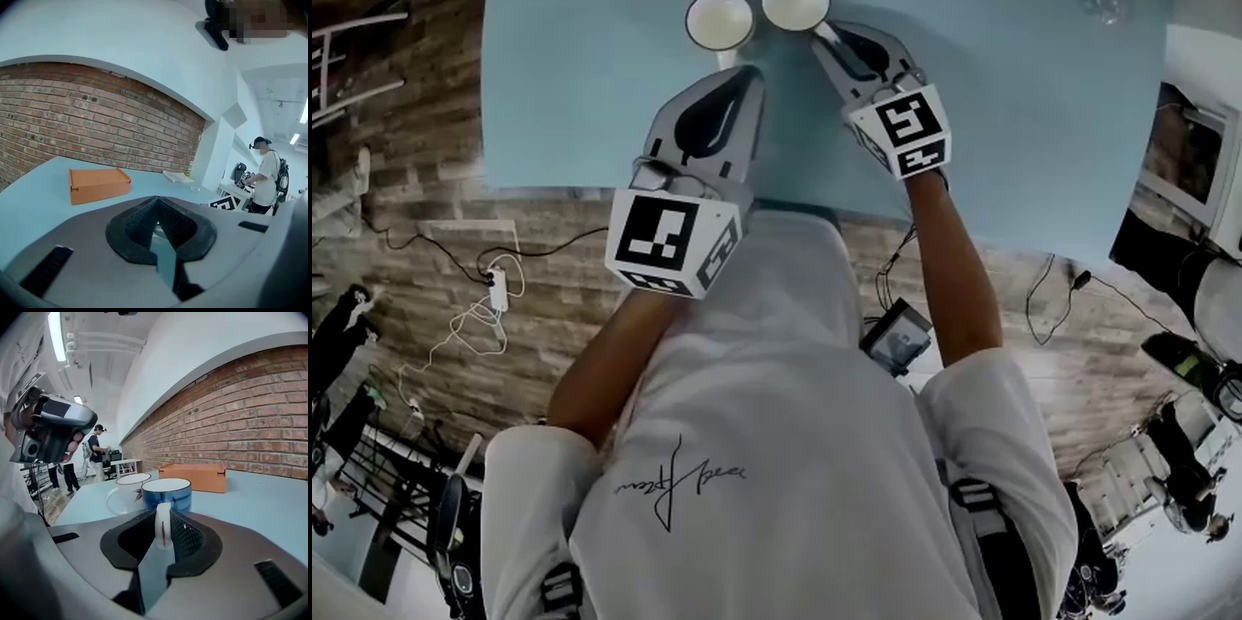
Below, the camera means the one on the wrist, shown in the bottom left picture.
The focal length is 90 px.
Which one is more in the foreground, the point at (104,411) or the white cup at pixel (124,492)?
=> The white cup at pixel (124,492)
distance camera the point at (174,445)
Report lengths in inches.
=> Approximately 34.9 inches
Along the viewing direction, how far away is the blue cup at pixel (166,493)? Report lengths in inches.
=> Approximately 4.5 inches
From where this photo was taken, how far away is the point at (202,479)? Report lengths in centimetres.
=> Approximately 26.5 centimetres
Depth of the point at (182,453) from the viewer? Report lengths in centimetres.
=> Approximately 81.4 centimetres
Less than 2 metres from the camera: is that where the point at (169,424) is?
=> Yes
